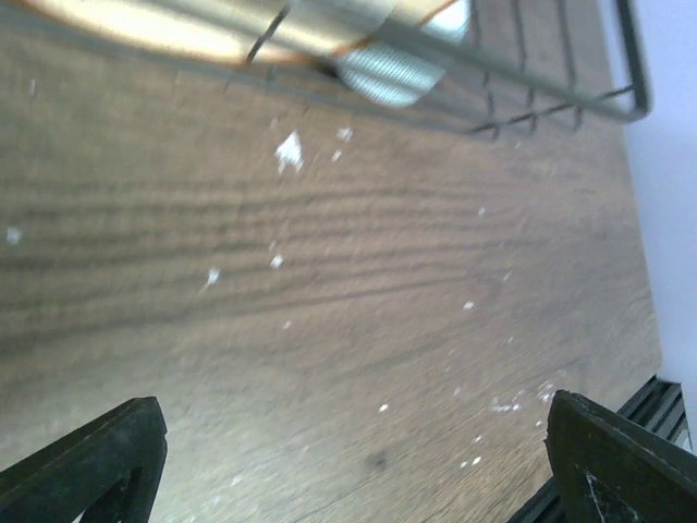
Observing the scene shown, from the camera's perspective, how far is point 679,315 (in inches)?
24.98

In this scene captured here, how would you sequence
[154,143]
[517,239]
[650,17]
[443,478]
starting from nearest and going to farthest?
[154,143]
[443,478]
[517,239]
[650,17]

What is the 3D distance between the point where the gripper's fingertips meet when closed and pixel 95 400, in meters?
0.104

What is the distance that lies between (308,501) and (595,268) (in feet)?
1.398

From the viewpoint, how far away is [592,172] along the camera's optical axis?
522 millimetres

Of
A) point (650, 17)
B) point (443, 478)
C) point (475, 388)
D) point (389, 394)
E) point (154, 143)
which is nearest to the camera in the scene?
point (154, 143)

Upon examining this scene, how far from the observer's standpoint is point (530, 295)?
1.214ft

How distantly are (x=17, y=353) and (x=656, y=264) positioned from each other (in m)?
0.771

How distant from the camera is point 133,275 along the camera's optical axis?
160mm

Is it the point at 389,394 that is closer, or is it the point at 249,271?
the point at 249,271

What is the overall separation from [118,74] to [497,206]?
0.283 meters

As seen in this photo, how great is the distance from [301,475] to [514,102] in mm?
370

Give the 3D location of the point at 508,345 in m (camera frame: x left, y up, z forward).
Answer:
(-0.121, -0.063, 0.333)

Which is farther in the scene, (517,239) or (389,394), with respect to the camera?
(517,239)

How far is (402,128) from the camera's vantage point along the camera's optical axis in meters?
0.281

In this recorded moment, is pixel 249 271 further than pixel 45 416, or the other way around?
pixel 249 271

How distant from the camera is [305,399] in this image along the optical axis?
20.3 centimetres

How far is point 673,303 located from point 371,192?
2.028ft

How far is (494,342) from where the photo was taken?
0.321 meters

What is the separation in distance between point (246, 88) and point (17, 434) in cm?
16.5

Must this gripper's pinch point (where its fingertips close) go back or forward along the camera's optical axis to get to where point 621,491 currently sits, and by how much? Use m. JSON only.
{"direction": "back", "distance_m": 0.027}

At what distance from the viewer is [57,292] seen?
0.143 m

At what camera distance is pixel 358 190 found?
0.808 feet

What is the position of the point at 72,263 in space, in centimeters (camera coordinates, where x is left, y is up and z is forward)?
(9.8, 0.1, 14.7)

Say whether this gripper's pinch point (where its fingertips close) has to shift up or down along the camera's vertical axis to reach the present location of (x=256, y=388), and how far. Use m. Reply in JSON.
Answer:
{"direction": "down", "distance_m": 0.019}

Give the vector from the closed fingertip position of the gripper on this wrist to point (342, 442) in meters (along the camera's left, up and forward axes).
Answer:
(0.006, -0.054, 0.119)

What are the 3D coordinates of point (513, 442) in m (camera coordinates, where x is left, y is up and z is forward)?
(-0.121, -0.134, 0.319)
